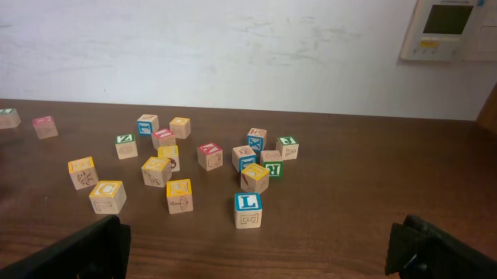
Input: Does the yellow block at x=178, y=188 lie closer than 39 centimeters to the tips of the claw? Return a boolean.
Output: true
